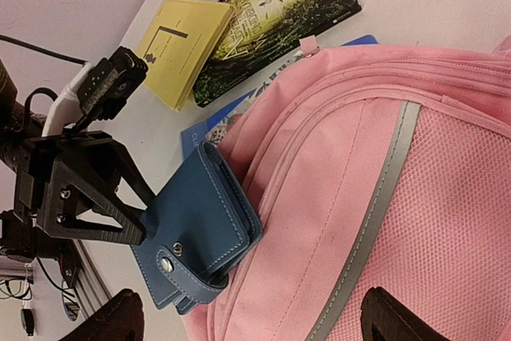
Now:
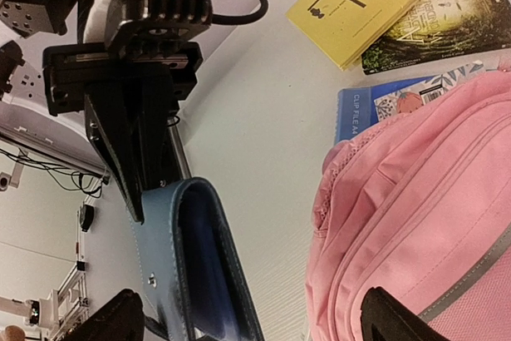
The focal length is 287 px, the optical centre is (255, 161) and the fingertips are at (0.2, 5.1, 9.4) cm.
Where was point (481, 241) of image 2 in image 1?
[325, 275]
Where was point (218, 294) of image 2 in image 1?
out of view
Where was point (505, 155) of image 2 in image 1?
[323, 164]
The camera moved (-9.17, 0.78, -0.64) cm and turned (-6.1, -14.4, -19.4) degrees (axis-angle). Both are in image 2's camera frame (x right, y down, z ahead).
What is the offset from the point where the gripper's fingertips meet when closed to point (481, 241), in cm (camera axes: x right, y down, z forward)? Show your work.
In image 1: (325, 275)
Lens distortion: too large to triangulate
Depth by eye: about 13.5 cm
Right of the camera: about 14.1 cm
Down from the camera: about 5.0 cm
Offset = (right, down, depth) - fingertips = (14.1, 5.0, 13.5) - (0.2, 5.1, 9.4) = (13.9, -0.1, 4.1) cm
Between the fingers? no
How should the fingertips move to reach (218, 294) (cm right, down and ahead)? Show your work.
In image 1: out of view, so can't triangulate
Depth by eye: about 10.7 cm
Right of the camera: about -1.5 cm
Down from the camera: about 5.3 cm
Offset = (right, down, depth) - fingertips = (-1.5, 5.3, 10.7) - (0.2, 5.1, 9.4) = (-1.7, 0.2, 1.3) cm
Between the fingers? maybe
